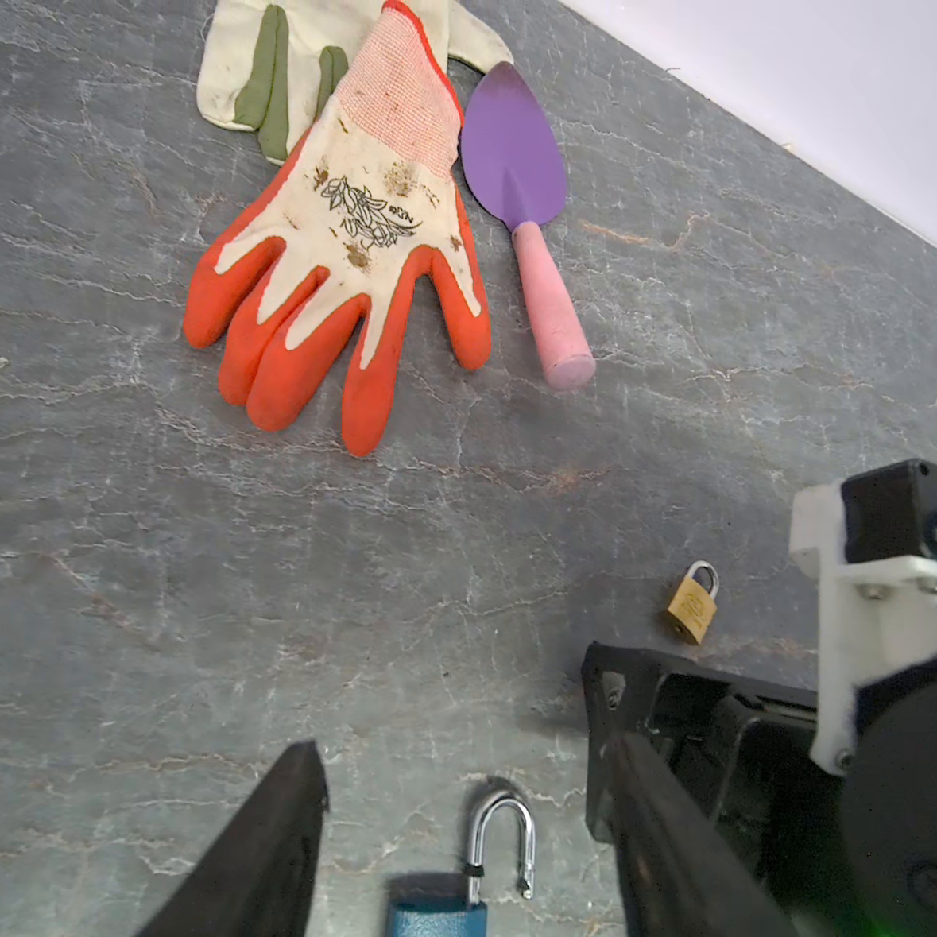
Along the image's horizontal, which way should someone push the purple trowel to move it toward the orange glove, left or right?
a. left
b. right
a. left
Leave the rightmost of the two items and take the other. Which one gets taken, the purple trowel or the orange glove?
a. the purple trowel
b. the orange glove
b. the orange glove
